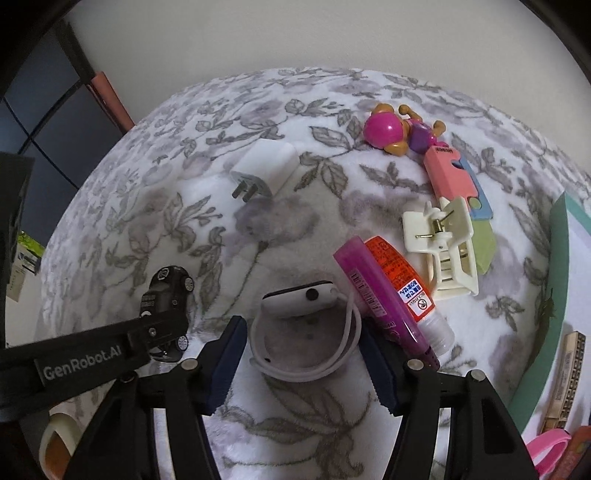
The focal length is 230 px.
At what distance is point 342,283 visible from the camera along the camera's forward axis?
0.444ft

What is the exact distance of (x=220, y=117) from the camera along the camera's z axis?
0.920 feet

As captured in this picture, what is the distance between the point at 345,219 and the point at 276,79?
13.74 inches

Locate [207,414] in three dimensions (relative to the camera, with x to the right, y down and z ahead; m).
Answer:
(-0.031, 0.052, 0.059)

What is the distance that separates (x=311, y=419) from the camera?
0.104 meters

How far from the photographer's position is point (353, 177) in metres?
0.170

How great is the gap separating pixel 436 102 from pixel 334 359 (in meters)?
0.317

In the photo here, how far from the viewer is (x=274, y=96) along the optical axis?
0.897ft

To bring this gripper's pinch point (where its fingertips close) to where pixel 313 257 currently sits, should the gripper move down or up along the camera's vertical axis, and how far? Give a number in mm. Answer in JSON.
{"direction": "up", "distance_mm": 38}

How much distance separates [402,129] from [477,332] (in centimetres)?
16.2

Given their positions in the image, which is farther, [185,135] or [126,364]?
[185,135]

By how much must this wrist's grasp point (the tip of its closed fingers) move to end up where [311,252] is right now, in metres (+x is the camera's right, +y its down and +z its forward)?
(0.007, -0.041, 0.019)

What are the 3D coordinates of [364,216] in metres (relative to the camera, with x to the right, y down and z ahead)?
(0.045, -0.031, 0.152)

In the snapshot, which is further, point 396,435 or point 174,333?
point 174,333

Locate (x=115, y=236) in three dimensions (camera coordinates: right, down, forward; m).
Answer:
(-0.229, -0.029, 0.214)

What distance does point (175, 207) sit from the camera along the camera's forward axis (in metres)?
0.203

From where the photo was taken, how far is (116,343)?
2.13 inches

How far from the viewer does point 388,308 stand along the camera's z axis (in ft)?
0.321

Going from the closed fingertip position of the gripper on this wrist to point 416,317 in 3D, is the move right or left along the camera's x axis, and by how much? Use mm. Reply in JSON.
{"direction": "right", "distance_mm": 57}

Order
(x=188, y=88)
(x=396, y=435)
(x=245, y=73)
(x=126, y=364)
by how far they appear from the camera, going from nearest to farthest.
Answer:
1. (x=126, y=364)
2. (x=396, y=435)
3. (x=245, y=73)
4. (x=188, y=88)

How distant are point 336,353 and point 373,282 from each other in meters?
0.040

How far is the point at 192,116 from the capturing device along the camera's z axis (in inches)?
12.58

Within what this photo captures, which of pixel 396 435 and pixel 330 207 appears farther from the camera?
pixel 330 207

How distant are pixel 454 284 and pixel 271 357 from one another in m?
0.107

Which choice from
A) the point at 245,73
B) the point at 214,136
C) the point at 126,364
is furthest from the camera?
the point at 245,73

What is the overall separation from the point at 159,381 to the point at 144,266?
153mm

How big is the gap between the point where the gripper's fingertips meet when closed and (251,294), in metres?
0.039
